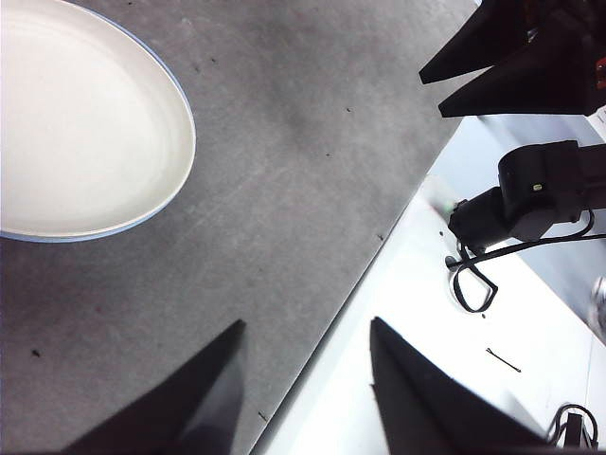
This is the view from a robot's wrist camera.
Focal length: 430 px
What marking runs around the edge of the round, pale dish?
A thin blue rim

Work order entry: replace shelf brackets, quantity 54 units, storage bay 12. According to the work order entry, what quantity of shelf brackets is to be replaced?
54 units

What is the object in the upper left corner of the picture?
It is a white plate, only part of which is in view.

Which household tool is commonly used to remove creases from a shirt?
A clothes iron

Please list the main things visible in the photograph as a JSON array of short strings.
["white plate with a blue rim", "dark grey surface", "white surface", "black gripper fingers", "black mechanical device", "black cable"]

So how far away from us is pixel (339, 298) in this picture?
About 0.401 meters.

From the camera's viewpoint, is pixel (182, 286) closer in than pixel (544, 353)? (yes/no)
Yes

